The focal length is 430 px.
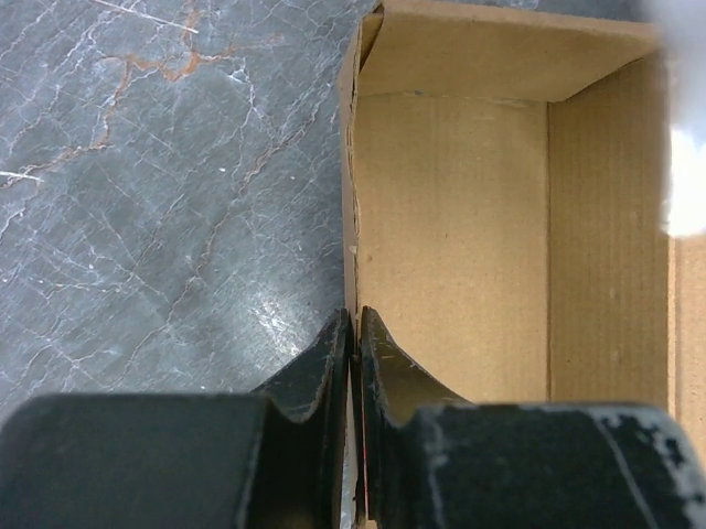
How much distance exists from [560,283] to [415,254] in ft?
0.20

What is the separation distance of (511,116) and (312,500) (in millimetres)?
164

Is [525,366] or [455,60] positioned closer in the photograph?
[455,60]

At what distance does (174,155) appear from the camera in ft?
0.58

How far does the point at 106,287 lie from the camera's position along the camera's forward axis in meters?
0.18

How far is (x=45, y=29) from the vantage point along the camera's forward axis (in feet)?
0.57

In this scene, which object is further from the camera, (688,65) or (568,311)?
(568,311)

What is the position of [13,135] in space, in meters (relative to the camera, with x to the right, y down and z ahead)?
(-0.143, -0.054, 0.177)

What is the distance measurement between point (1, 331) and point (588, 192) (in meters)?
0.24

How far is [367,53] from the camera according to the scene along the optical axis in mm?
131

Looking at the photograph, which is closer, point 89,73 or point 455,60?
point 455,60

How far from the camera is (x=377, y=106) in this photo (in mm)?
167

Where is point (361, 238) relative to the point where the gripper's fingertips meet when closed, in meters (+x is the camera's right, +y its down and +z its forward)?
(0.003, -0.030, 0.021)

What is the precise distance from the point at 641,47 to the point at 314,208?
123mm

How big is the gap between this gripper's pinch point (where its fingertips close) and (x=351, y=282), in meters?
0.01

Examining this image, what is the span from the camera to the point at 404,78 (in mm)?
153

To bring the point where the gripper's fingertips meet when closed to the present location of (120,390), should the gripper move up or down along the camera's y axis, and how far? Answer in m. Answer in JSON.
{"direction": "down", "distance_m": 0.034}

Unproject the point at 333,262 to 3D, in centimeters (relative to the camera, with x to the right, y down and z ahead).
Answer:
(-1.1, -0.1, 18.1)

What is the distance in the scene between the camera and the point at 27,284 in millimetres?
180

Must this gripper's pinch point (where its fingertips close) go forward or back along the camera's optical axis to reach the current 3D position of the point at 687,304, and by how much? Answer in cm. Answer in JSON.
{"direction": "back", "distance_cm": 1.8}

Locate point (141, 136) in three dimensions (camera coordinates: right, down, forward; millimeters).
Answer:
(-90, -54, 178)

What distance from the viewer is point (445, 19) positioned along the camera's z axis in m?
0.11

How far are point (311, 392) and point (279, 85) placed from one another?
140 mm

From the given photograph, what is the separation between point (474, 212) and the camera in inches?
6.92

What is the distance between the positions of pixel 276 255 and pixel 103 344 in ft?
0.27
